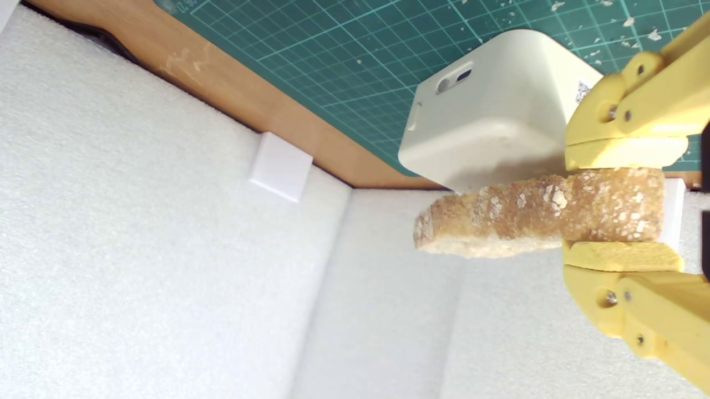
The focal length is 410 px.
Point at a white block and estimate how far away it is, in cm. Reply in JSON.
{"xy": [282, 162], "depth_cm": 53.9}
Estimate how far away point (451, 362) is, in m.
0.423
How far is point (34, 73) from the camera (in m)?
0.371
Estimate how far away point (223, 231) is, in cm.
49.7
